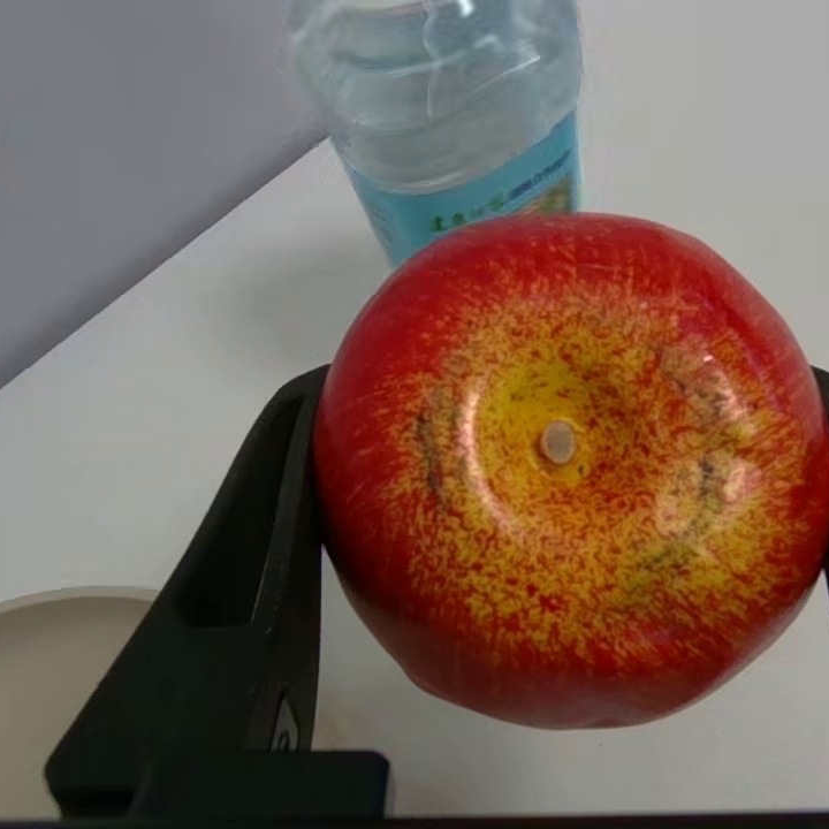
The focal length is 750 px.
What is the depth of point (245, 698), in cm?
6.6
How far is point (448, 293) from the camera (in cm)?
9.1
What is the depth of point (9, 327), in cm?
28.3
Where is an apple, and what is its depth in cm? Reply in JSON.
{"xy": [577, 456], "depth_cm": 8.6}
